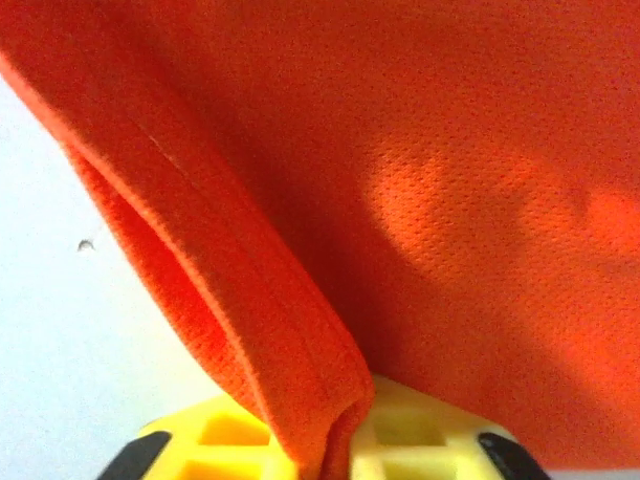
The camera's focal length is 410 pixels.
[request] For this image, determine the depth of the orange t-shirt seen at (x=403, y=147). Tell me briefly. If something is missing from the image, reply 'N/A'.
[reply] About 7.6 cm from the camera.
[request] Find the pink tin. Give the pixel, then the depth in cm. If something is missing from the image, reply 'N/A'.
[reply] N/A
